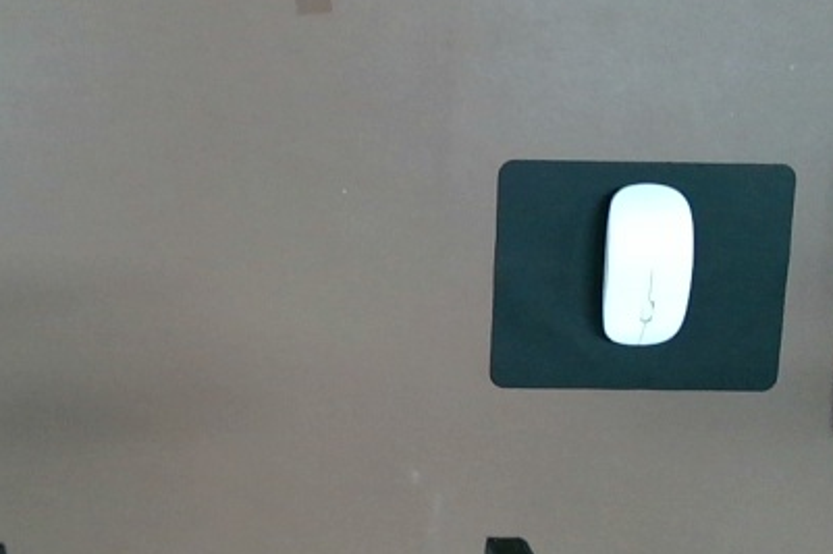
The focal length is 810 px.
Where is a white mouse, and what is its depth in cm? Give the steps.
Position in the image: (649, 241)
Endpoints: (645, 346), (652, 184)
Size in the image = sqrt((652 - 645)^2 + (346 - 184)^2) = 162 px
Physical size ≈ 11.3 cm
Distance = focal length * physical size / size in the image = 810 * 11.3 / 162 = 56.5 cm
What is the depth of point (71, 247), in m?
0.567
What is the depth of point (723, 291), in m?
0.567
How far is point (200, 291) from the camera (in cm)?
57.1
